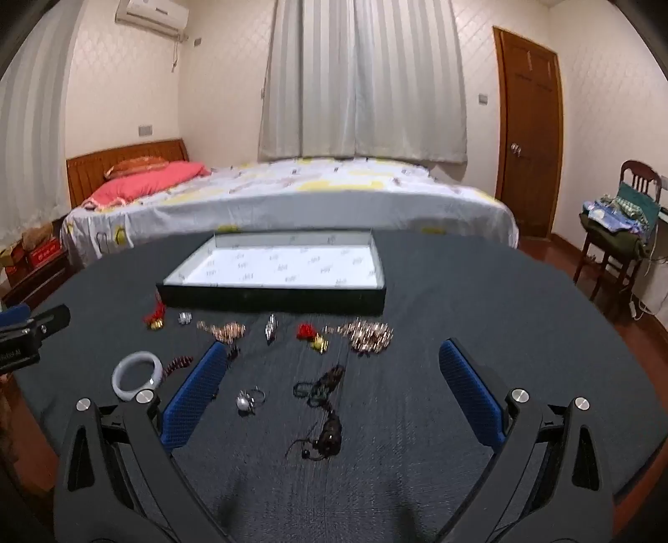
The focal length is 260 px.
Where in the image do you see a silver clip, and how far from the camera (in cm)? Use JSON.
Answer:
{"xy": [270, 328], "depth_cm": 28.0}

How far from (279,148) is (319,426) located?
2079 millimetres

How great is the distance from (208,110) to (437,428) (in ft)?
8.477

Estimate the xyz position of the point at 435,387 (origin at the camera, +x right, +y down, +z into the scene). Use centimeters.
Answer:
(9.3, 10.8, 20.6)

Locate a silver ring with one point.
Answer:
(249,401)

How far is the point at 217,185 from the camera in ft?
3.371

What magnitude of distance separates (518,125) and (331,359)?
7.983ft

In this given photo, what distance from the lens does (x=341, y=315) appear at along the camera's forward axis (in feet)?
1.009

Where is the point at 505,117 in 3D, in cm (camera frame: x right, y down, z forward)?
(145.8, -129.7, 153.1)

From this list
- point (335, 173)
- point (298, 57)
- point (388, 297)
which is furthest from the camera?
point (298, 57)

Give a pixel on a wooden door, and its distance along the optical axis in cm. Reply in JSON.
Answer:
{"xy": [530, 134], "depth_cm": 152.5}

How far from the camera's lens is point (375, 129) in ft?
5.679

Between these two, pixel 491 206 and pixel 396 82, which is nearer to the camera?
pixel 491 206

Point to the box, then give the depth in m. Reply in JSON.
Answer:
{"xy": [276, 267], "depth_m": 0.424}

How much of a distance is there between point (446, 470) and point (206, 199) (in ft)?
2.816

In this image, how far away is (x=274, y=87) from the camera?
1.644 m

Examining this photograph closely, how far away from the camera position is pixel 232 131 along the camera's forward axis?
1.903 metres

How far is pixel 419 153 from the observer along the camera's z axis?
1759mm

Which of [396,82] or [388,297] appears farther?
[396,82]

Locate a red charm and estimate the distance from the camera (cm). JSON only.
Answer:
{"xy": [154, 317], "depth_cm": 28.8}

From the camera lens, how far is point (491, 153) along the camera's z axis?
172.8cm

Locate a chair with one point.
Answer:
[618, 234]

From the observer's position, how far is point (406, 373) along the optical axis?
0.740ft
